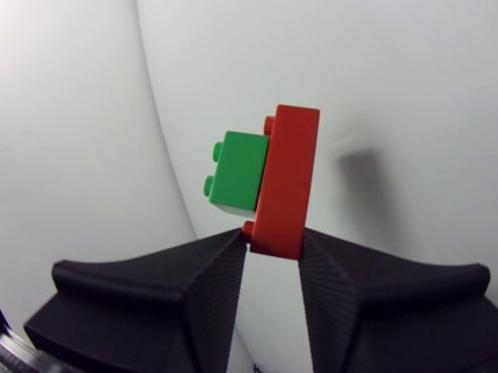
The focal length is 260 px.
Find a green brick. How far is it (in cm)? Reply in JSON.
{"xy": [237, 181], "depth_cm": 11.3}
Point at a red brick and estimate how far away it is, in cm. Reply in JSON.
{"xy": [284, 183], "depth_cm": 11.1}
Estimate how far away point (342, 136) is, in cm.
14.6
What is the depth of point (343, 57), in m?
0.127
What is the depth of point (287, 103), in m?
0.179
